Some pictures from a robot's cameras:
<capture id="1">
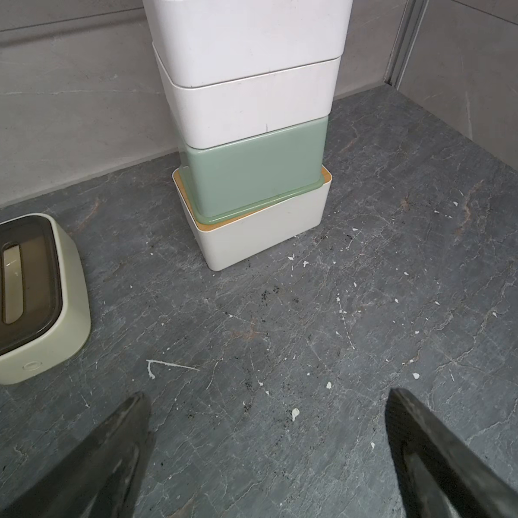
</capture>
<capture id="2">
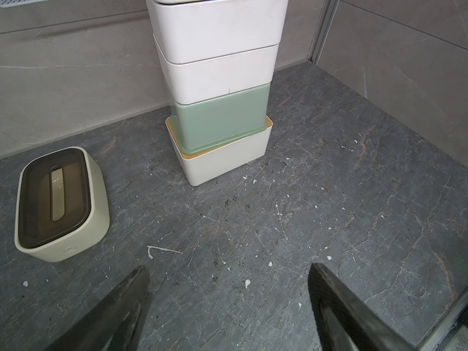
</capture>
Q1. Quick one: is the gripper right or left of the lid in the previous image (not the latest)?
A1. Right

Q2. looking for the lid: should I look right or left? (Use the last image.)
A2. Left

